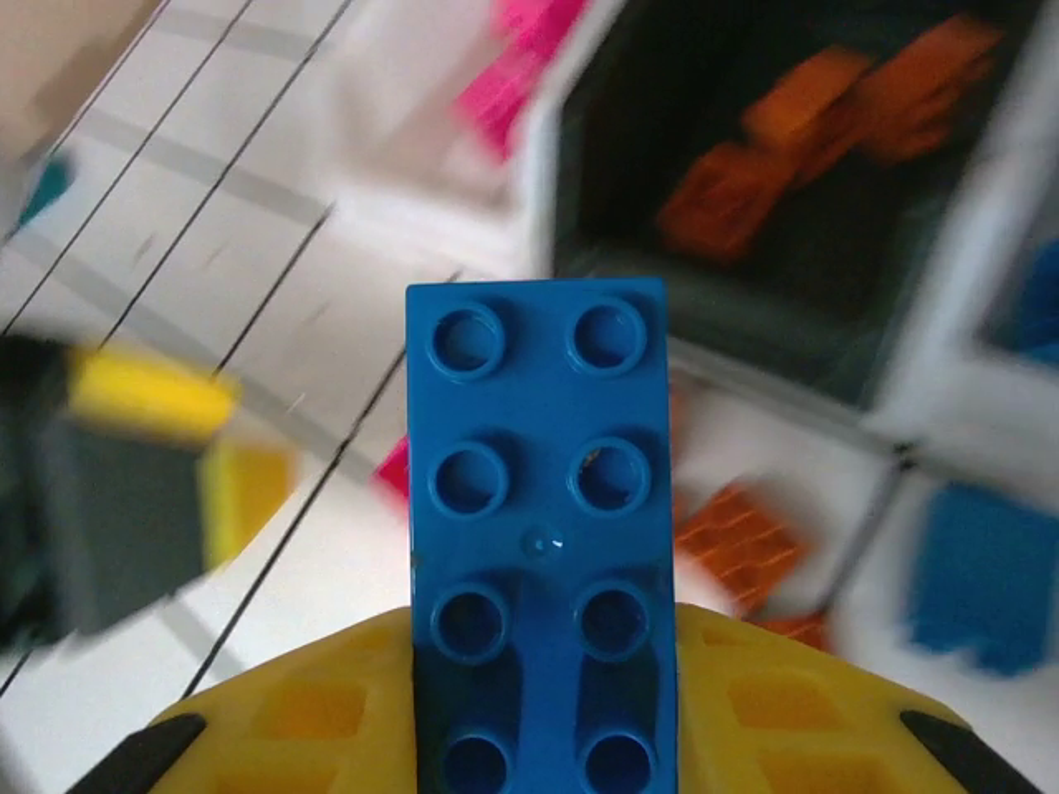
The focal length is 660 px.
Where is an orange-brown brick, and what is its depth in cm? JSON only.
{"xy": [737, 538], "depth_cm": 20.1}
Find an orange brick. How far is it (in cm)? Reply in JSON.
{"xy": [806, 119], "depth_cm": 22.6}
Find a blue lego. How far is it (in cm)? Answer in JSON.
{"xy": [546, 636], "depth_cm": 7.7}
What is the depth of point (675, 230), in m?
0.243
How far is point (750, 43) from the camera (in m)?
0.283
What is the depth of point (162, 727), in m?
0.061
